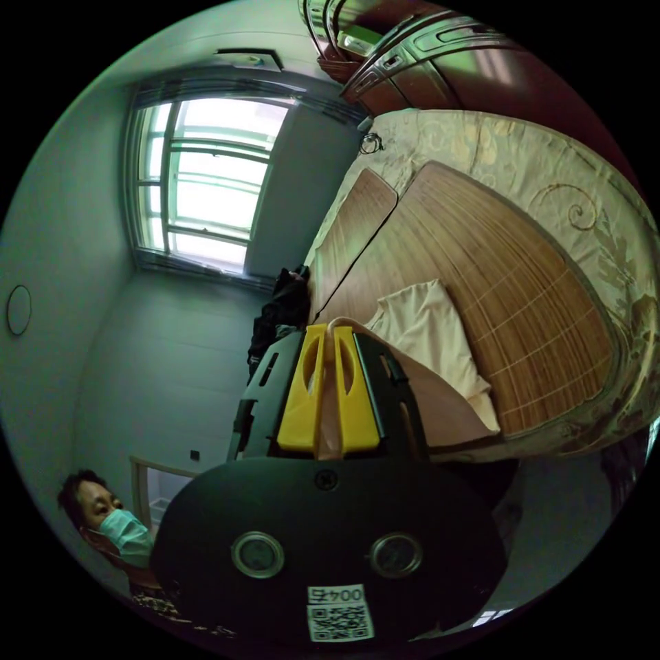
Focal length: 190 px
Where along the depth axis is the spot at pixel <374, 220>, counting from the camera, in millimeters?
664mm
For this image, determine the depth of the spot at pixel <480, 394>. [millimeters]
241mm
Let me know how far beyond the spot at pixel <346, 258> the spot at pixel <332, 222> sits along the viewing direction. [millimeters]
316mm
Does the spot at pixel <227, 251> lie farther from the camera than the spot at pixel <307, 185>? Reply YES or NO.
YES
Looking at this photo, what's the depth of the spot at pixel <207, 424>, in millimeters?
1717mm
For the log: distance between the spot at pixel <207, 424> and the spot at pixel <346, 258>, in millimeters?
2147mm
